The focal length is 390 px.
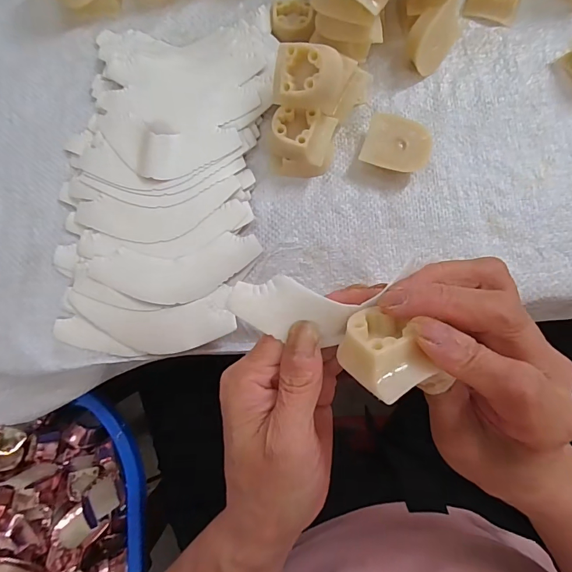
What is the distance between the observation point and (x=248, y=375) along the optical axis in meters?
0.186

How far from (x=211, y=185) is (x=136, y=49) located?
13.2 centimetres

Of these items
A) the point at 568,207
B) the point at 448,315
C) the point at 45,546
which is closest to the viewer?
the point at 448,315

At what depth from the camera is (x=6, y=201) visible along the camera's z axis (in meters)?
0.294

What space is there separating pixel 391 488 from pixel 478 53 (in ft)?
1.181

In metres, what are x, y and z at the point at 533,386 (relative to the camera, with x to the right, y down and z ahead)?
(0.085, 0.034, 0.135)

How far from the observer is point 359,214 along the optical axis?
0.911 feet

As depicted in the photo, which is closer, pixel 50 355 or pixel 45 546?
pixel 50 355

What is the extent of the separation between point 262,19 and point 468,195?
0.205m

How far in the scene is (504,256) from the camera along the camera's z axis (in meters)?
0.269

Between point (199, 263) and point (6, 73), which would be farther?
point (6, 73)

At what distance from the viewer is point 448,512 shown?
12.72 inches

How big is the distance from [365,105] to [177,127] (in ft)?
0.464

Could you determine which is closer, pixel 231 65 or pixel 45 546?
pixel 231 65

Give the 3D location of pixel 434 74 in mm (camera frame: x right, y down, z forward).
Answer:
(115, -164, 283)

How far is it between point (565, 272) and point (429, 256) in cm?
9.3

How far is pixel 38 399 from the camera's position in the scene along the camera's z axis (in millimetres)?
303

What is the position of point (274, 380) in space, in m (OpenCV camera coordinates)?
(-0.005, 0.043, 0.186)

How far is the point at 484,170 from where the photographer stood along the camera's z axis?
0.905ft

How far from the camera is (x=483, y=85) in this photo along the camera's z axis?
0.280 m

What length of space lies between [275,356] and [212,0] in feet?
0.971

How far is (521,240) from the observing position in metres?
0.269

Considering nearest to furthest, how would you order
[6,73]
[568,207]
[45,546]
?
[568,207], [6,73], [45,546]
